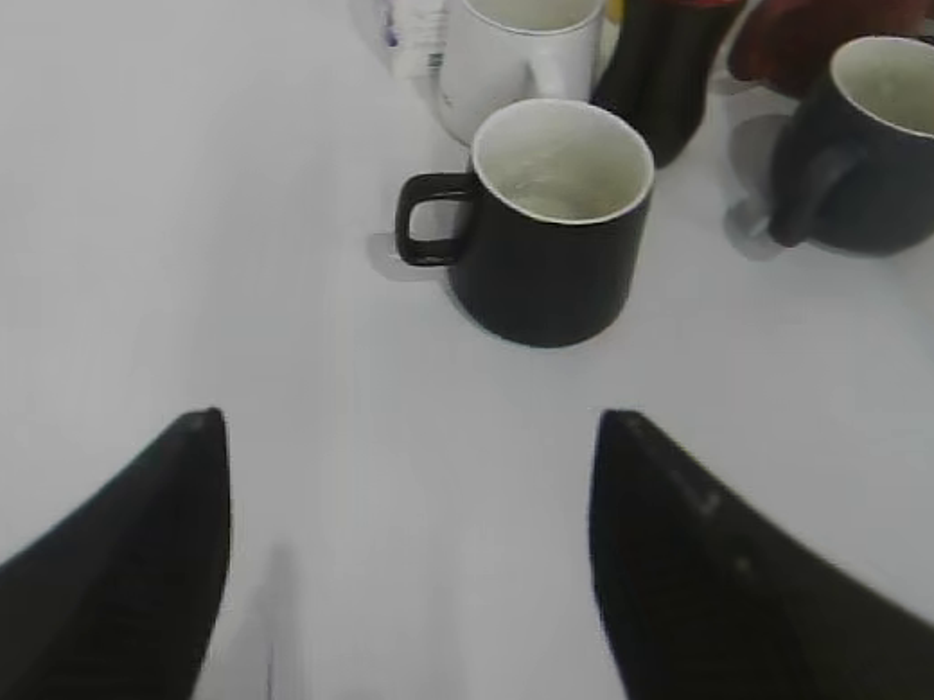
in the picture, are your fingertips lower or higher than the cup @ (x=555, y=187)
Lower
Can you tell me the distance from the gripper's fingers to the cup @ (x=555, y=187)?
Around 33.8cm
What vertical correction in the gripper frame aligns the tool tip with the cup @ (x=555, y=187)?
5.9cm down
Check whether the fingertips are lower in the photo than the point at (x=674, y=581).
No
